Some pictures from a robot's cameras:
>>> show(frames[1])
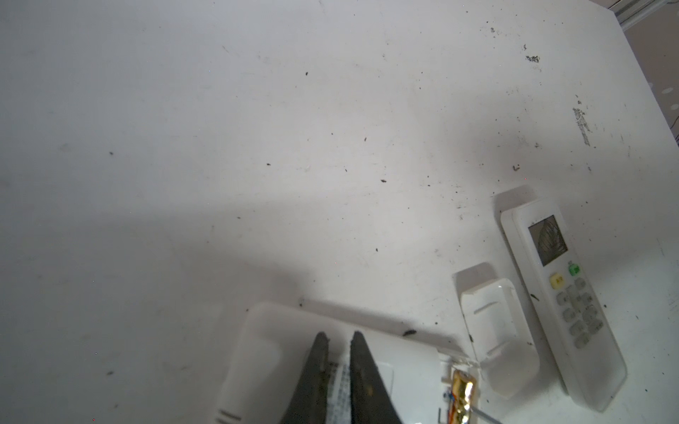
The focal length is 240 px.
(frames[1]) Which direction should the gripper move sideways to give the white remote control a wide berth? left
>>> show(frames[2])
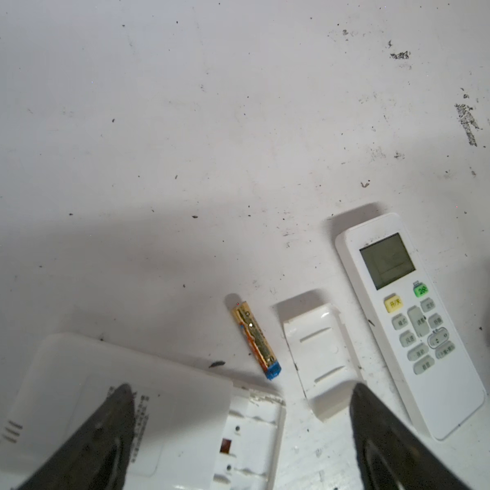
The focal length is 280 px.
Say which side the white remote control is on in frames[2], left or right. right
